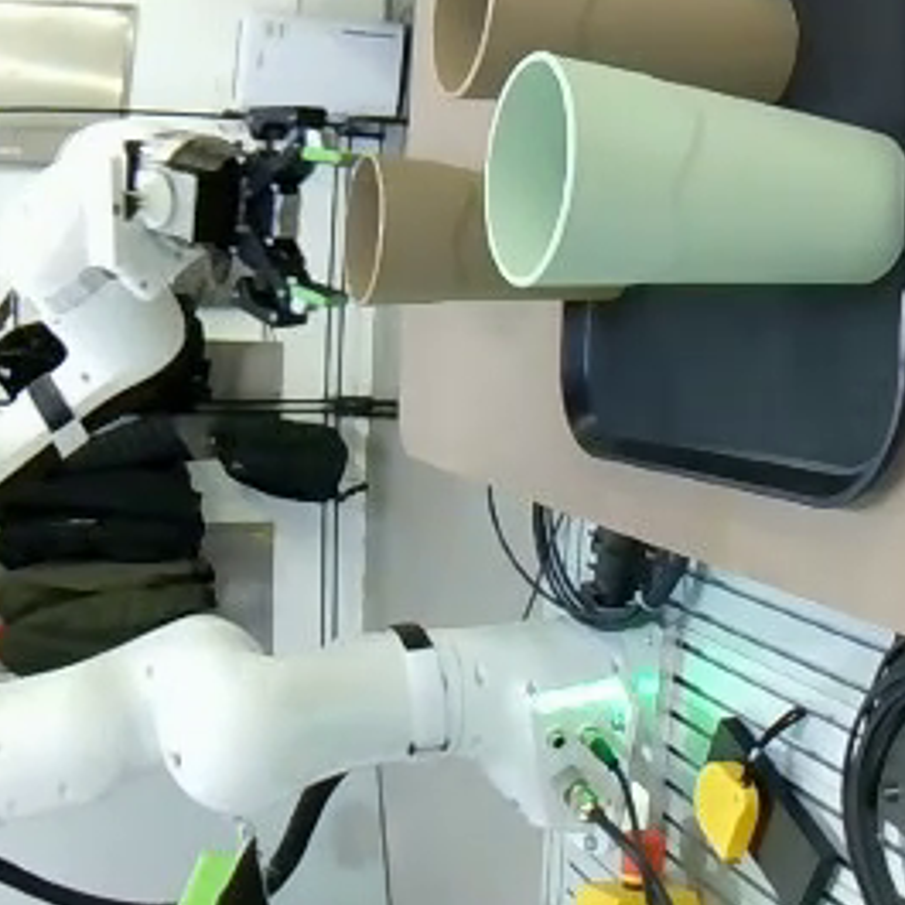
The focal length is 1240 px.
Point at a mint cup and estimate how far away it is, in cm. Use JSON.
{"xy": [626, 179], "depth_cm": 41.9}
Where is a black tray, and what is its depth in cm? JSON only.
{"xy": [770, 387], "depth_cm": 59.0}
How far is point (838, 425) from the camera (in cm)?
53.8
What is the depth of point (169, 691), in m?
0.926
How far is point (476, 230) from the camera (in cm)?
65.3
